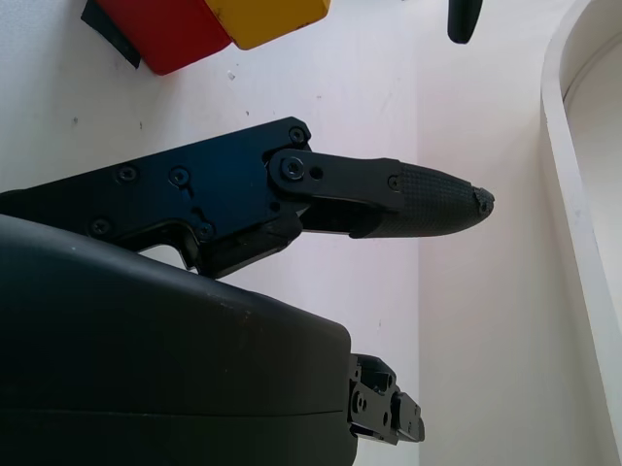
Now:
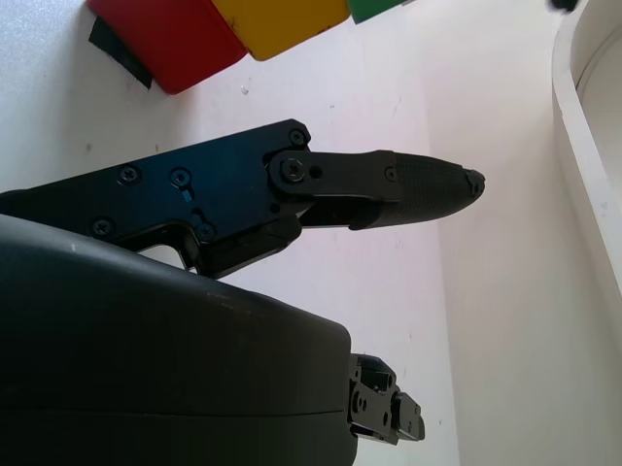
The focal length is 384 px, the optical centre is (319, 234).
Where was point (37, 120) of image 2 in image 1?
[27, 92]
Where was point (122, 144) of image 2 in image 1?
[108, 119]
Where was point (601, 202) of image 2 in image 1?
[575, 209]
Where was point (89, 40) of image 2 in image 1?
[82, 18]
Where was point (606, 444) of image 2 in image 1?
[559, 437]
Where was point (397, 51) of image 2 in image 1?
[393, 47]
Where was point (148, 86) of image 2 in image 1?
[136, 66]
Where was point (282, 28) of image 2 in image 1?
[265, 22]
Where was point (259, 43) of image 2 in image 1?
[242, 33]
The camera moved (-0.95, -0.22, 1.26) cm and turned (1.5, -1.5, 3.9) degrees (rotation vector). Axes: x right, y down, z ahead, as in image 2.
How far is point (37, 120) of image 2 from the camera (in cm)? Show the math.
In image 1: (27, 92)
Lens distortion: small
Without the rotation = (27, 92) rotated by (-1.5, 1.5, -3.9) degrees = (37, 125)
Parallax in y = 125 - 120 = 5 px, too small to triangulate
Estimated depth ≈ 12.2 cm
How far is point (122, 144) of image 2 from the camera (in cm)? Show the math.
In image 1: (108, 119)
Lens distortion: small
Without the rotation = (108, 119) rotated by (-1.5, 1.5, -3.9) degrees = (115, 145)
Parallax in x = 115 - 122 = -7 px, too small to triangulate
Estimated depth ≈ 14.6 cm
